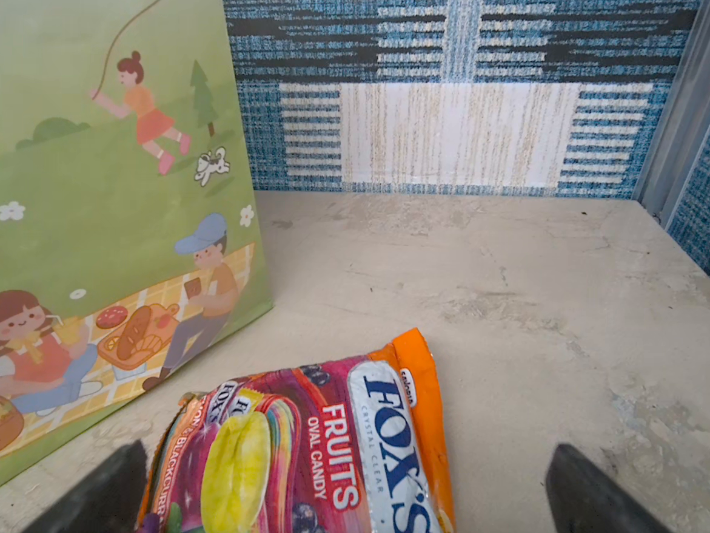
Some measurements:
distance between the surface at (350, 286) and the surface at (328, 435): 154 mm
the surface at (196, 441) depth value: 204 mm
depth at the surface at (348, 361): 238 mm
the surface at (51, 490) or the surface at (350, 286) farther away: the surface at (350, 286)
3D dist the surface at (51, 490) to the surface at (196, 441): 86 mm
